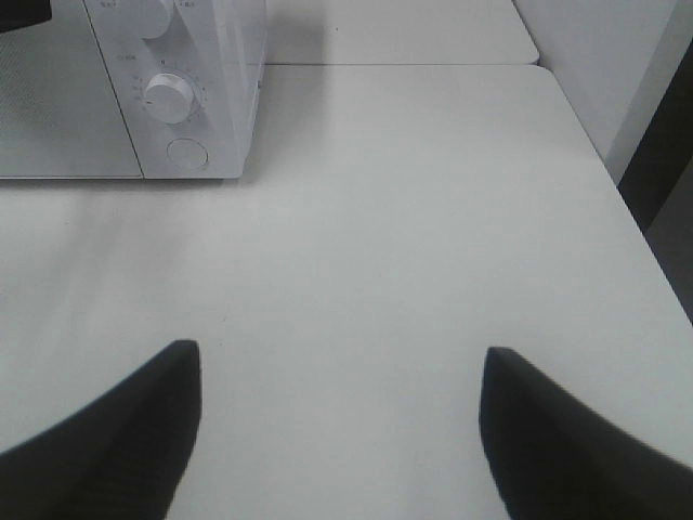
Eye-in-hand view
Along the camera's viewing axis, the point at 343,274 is 17.5 inches out.
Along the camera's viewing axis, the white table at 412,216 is 19.4 inches out.
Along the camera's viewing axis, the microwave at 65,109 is 18.1 inches out.
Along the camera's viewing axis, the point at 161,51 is 16.6 inches out.
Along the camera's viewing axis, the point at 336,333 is 15.9 inches out.
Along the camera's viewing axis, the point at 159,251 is 18.2 inches out.
